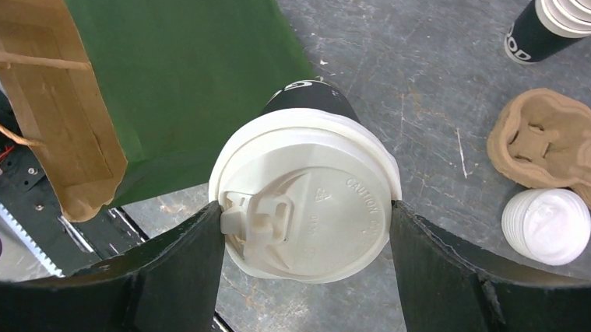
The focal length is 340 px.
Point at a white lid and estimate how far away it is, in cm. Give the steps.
Pixel: (305, 183)
Opposite edges: (209, 185), (390, 204)
Size in the image = sqrt((390 - 209)^2 + (204 - 185)^2) = 182 px
Real size ≈ 7.6 cm
Distance from the camera = focal length * real size / size in the image = 340 * 7.6 / 182 = 14.2 cm
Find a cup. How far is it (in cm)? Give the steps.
Pixel: (546, 218)
Opposite edges: (546, 189), (546, 263)
Size in the image = 263 - 189 = 74 px
Real size ≈ 9.0 cm
Distance from the camera = focal length * real size / size in the image = 340 * 9.0 / 74 = 41.4 cm
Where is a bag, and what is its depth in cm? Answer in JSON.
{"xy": [113, 102], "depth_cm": 19.5}
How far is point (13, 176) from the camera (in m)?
0.480
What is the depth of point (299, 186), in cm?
13.3
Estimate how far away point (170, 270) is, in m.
0.085
